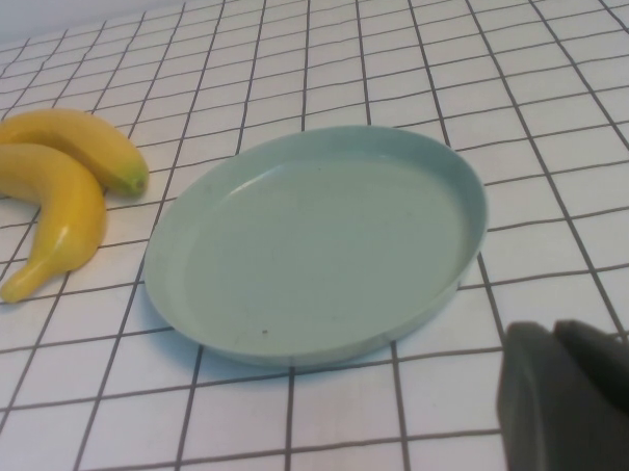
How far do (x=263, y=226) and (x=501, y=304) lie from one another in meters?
0.143

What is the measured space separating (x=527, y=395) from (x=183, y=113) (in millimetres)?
441

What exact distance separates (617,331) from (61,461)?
0.244m

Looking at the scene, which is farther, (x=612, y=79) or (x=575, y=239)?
(x=612, y=79)

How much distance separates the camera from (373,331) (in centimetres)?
28.7

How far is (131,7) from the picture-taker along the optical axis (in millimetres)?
744

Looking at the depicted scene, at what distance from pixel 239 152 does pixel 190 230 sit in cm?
9.1

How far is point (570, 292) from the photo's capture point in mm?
286

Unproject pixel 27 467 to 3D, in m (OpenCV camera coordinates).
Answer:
(-0.125, 0.101, 0.272)

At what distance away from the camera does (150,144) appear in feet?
1.557

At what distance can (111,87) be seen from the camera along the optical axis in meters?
0.571

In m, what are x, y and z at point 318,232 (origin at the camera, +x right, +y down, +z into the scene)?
(0.002, -0.002, 0.350)

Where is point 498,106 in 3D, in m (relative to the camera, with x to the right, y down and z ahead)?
(0.121, -0.085, 0.418)

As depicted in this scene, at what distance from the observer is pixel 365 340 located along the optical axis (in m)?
0.268

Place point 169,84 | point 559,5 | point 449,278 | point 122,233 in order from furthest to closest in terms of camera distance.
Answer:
point 169,84, point 559,5, point 122,233, point 449,278

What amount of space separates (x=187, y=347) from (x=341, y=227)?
4.21 inches

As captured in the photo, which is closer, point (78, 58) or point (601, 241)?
point (601, 241)

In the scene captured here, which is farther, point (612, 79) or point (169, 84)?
point (169, 84)

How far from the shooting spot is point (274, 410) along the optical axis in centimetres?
26.8

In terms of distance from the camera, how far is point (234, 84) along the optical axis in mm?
525

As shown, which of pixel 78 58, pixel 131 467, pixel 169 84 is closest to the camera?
pixel 131 467

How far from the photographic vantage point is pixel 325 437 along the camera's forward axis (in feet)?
0.831

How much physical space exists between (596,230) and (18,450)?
0.956 ft
